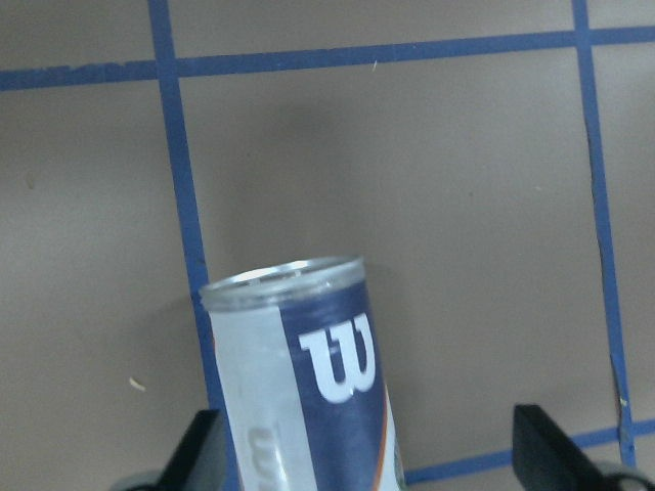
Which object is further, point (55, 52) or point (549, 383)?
point (549, 383)

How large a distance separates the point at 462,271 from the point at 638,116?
14.9 cm

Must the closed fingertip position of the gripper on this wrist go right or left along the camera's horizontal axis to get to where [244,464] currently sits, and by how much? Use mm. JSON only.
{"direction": "left", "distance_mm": 49}

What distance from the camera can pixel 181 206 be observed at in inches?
9.76

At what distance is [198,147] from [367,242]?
10.4cm

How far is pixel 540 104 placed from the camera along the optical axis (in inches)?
11.04

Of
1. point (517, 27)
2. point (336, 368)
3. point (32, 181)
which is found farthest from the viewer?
point (517, 27)

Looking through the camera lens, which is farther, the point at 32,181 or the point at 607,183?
the point at 607,183

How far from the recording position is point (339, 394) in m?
0.19

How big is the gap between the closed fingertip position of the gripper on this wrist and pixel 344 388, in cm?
2.9

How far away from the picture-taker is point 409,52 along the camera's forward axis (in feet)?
0.87

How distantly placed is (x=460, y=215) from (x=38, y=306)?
22.9 centimetres

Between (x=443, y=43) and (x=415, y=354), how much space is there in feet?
0.58

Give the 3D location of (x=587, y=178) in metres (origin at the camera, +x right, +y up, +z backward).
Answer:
(0.157, 0.042, -0.287)

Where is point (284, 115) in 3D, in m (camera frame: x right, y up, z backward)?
(-0.024, 0.071, -0.255)

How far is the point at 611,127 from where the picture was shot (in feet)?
0.95

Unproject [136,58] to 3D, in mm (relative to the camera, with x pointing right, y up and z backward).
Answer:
(-98, 96, -242)

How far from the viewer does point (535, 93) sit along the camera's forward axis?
279 millimetres

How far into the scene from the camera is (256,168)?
0.832 feet

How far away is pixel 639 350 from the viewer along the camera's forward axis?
0.30m

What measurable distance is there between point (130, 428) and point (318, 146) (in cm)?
17.9

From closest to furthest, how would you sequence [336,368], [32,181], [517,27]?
1. [336,368]
2. [32,181]
3. [517,27]

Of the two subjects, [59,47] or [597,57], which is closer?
[59,47]

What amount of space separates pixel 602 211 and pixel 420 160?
4.72 inches

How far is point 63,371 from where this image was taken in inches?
9.47

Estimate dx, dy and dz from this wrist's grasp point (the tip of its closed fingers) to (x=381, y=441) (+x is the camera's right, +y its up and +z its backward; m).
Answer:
(0.010, -0.023, -0.038)

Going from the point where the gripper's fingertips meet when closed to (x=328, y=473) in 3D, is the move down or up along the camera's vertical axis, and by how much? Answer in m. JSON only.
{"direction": "down", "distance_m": 0.032}
